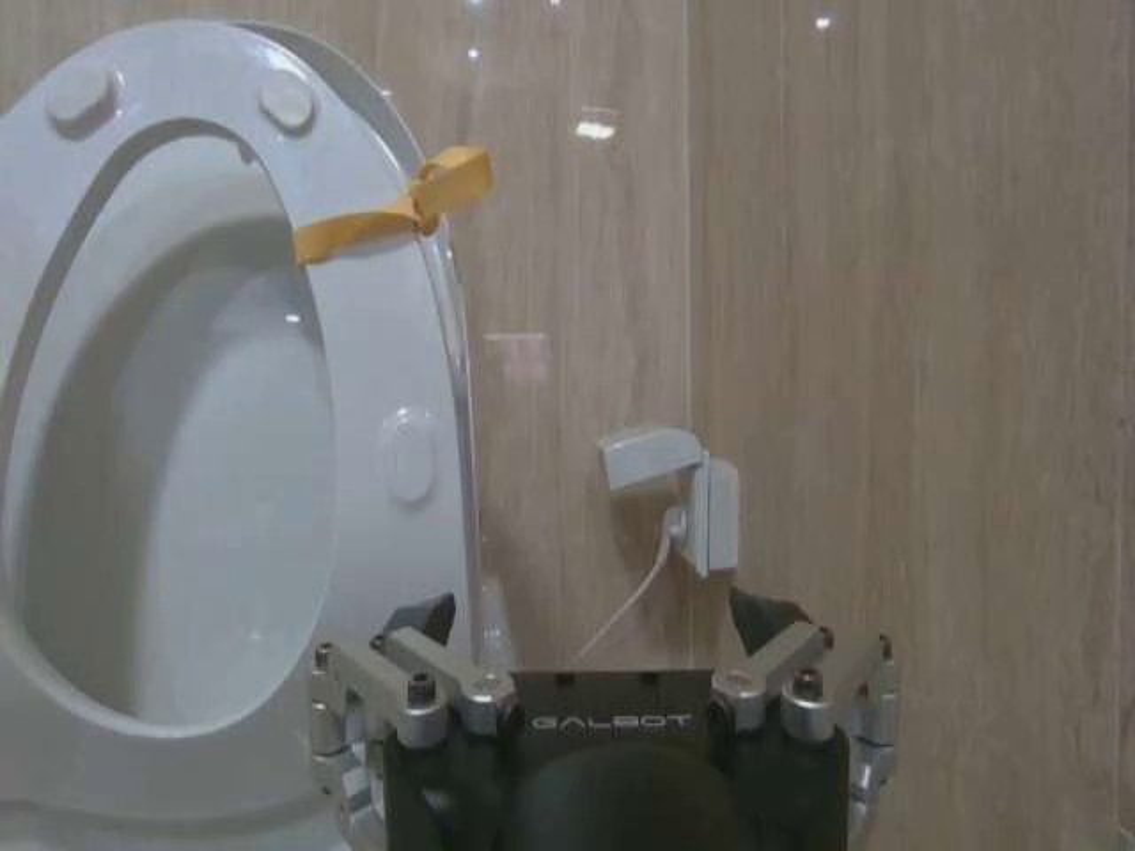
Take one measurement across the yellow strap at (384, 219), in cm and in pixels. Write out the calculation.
True size ≈ 13.2 cm
Endpoints: (303, 263), (489, 164)
Size in pixels = √((489 − 303)² + (263 − 164)²) = 211 px
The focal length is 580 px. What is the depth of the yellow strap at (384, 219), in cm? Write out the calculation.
Depth = focal length × true size / size in pixels = 580 × 13.2 / 211 = 36.3 cm
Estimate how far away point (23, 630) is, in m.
0.363
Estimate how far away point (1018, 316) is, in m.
0.346
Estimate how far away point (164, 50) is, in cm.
39.7
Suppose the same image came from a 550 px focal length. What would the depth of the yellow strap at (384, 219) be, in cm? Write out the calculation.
Depth = focal length × true size / size in pixels = 550 × 13.2 / 211 = 34.4 cm
